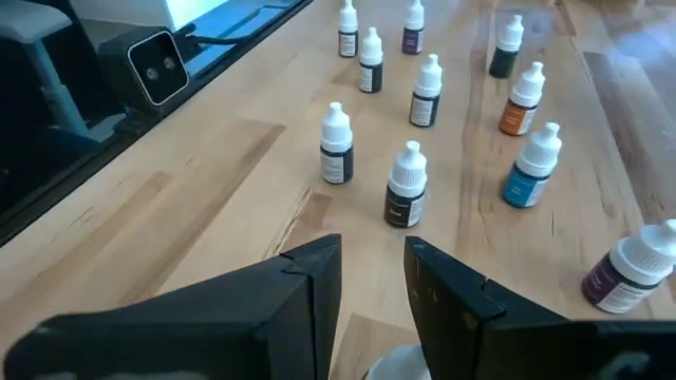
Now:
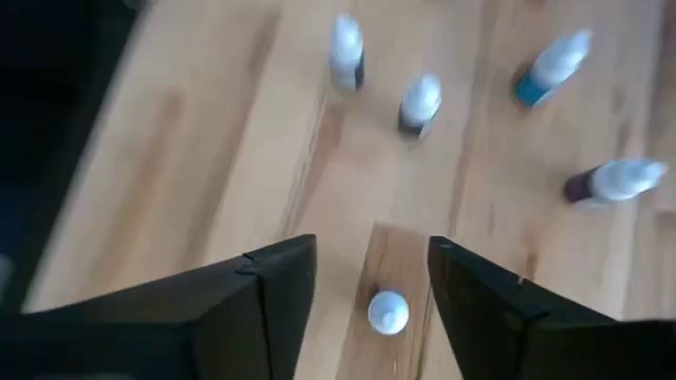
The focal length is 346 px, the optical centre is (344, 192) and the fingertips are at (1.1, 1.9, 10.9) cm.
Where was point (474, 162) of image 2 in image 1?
[470, 254]
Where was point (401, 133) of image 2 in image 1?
[389, 222]
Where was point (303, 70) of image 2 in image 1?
[296, 167]
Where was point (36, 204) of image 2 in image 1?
out of view
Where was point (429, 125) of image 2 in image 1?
[417, 213]
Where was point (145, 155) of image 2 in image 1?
[109, 219]
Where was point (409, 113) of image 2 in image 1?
[394, 192]
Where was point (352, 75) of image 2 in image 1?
[341, 164]
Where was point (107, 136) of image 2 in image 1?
[73, 205]
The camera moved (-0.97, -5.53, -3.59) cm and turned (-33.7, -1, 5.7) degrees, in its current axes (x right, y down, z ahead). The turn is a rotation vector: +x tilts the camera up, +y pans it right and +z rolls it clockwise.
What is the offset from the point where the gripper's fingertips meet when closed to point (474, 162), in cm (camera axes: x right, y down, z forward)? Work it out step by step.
Match in image 1: (470, 254)
Lens distortion: small
Corrected for the turn = (470, 254) rotated by (33.7, 1, -5.7) degrees = (483, 26)
Shift in y = 26 − 162 = -136 px
Pixels from centre = 26 − 192 = -166 px
Depth = (focal length × move down − pixels from centre × move ahead) ÷ shift = (346 × (-5.53) − (-166) × (-3.59)) ÷ (-136) = (-1913.38 − 595.94) ÷ (-136) = -2509.32 ÷ (-136) = 18.5 cm
Right of the camera = (x − centre x) × depth ÷ focal length = (474 − 344) × 18.5 ÷ 346 = 7.0 cm
Down from the camera = (y − centre y) × depth ÷ focal length = (162 − 192) × 18.5 ÷ 346 = -1.6 cm
Offset = (right, down, depth) − fingertips = (7.0, -1.6, 18.5) − (1.1, 1.9, 10.9) = (5.9, -3.5, 7.6) cm
Between the fingers? no
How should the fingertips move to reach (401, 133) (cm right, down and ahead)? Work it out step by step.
Match in image 1: (389, 222)
Lens distortion: small
Corrected for the turn = (389, 222) rotated by (33.7, 1, -5.7) degrees = (394, -4)
Shift in y = -4 − 133 = -137 px
Pixels from centre = -4 − 192 = -196 px
Depth = (focal length × move down − pixels from centre × move ahead) ÷ shift = (346 × (-5.53) − (-196) × (-3.59)) ÷ (-137) = (-1913.38 − 703.64) ÷ (-137) = -2617.02 ÷ (-137) = 19.1 cm
Right of the camera = (x − centre x) × depth ÷ focal length = (401 − 344) × 19.1 ÷ 346 = 3.1 cm
Down from the camera = (y − centre y) × depth ÷ focal length = (133 − 192) × 19.1 ÷ 346 = -3.3 cm
Offset = (right, down, depth) − fingertips = (3.1, -3.3, 19.1) − (1.1, 1.9, 10.9) = (2.0, -5.2, 8.2) cm
Between the fingers? no
